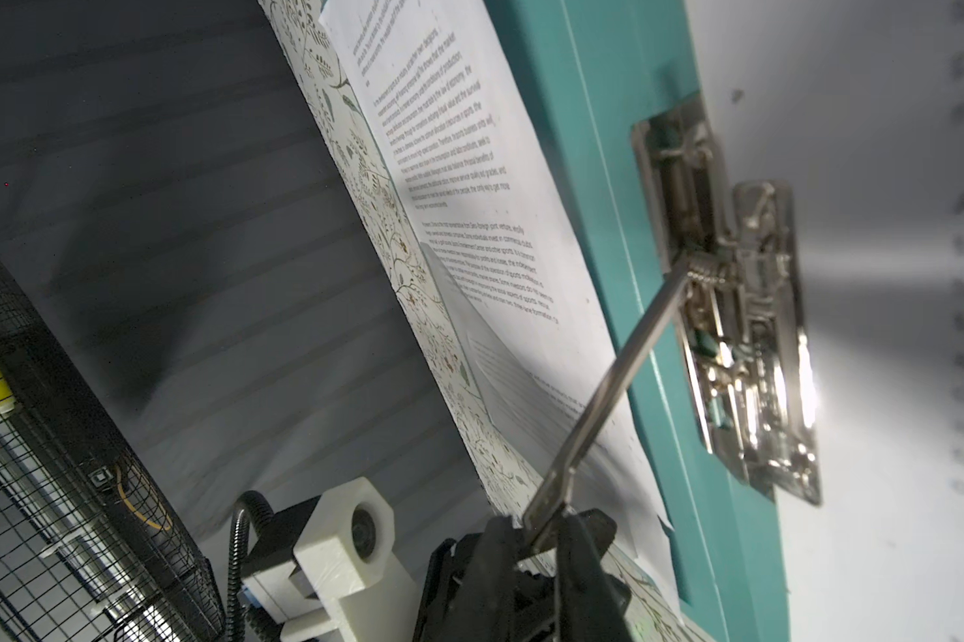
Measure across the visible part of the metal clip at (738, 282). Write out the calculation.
Physical size: about 9.0 cm
Edge pixels: (695, 95), (787, 490)
Size in the image = sqrt((787 - 695)^2 + (490 - 95)^2) = 406 px
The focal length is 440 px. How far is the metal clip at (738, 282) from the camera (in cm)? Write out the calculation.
Depth = focal length * physical size / size in the image = 440 * 9.0 / 406 = 9.8 cm
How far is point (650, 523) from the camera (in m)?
0.187
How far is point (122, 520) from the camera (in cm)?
45.6
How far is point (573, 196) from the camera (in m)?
0.132
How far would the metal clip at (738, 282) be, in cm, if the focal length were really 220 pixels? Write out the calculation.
Depth = focal length * physical size / size in the image = 220 * 9.0 / 406 = 4.9 cm
